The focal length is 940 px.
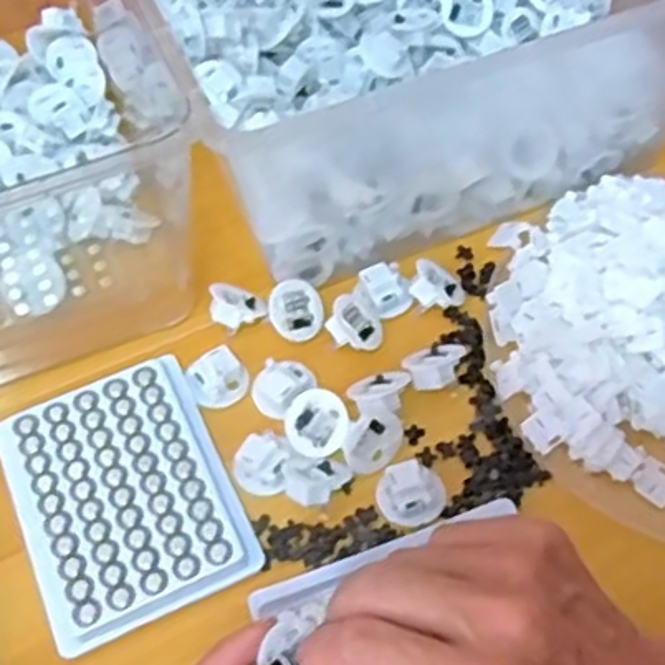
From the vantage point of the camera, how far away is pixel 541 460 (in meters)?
0.450

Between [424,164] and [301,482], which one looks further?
[424,164]

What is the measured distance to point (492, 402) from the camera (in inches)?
18.56

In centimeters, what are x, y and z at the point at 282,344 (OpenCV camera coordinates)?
(-2.6, 0.7, 49.4)

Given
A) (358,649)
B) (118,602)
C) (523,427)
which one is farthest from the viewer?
(523,427)

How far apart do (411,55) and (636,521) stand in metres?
0.311

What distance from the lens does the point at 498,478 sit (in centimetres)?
44.9

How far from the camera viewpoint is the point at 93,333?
499mm

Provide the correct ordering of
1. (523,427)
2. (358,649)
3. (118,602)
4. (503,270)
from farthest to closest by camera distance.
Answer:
(503,270), (523,427), (118,602), (358,649)

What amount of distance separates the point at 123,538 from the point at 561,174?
30.3 cm

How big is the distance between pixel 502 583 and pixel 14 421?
26.8cm

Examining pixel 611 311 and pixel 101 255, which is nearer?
pixel 611 311

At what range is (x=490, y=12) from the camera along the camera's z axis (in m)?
0.579

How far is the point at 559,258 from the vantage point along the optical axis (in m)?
0.488

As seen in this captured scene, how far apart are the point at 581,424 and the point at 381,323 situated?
11.6cm

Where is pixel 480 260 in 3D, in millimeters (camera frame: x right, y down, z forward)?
(83, -40, 520)

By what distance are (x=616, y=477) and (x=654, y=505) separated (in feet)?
0.070

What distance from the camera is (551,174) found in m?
0.522

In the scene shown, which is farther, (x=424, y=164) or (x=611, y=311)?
(x=424, y=164)

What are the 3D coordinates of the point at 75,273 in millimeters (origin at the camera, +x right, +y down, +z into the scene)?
(-135, -31, 503)

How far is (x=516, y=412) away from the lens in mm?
463

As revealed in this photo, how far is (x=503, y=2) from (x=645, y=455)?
0.993ft

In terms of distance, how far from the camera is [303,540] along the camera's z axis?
17.32 inches
